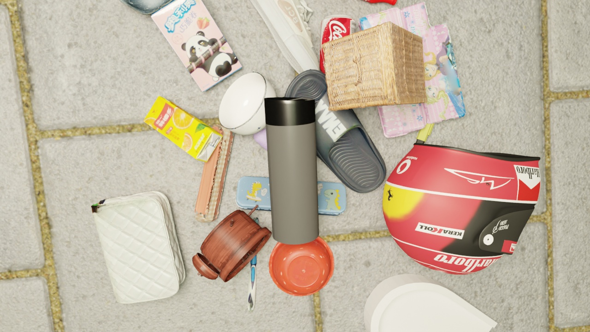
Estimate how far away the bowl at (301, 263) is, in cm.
81.6
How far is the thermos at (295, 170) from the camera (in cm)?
71.3
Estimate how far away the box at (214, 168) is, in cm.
79.5
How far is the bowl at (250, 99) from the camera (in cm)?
75.7
